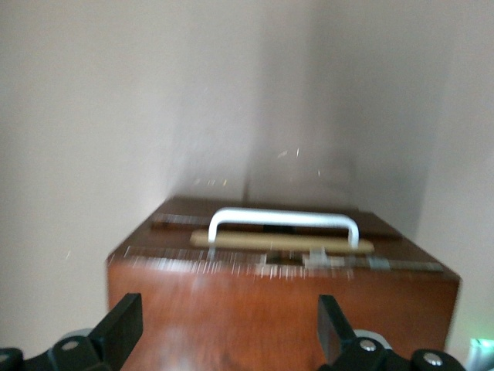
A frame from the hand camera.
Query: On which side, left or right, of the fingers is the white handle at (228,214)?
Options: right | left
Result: left
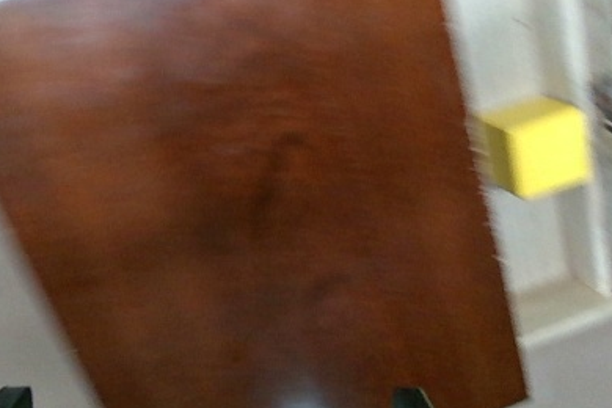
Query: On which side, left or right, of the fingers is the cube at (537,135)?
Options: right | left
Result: right
